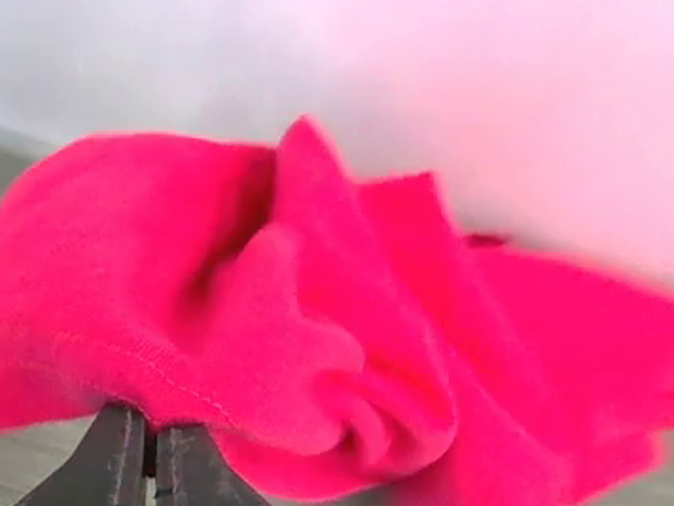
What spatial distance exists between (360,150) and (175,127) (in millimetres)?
102

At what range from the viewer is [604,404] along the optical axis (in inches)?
19.68

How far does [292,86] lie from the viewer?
414 millimetres

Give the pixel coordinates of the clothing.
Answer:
[307, 315]

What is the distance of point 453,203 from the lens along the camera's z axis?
0.480m

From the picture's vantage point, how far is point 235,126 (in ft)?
1.460

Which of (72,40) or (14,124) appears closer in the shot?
(72,40)

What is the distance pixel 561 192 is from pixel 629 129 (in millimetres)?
57

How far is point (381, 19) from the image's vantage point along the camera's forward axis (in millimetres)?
368

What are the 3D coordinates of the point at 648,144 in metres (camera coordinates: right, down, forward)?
(0.138, -0.048, 0.417)

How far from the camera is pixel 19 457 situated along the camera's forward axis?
0.393m

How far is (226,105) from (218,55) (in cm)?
3.6

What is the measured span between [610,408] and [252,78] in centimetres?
27.7

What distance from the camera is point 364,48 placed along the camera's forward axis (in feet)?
1.260

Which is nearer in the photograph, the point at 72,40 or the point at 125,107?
the point at 72,40

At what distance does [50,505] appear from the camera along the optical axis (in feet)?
0.285

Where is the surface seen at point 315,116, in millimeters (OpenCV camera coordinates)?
(-13, -69, 430)
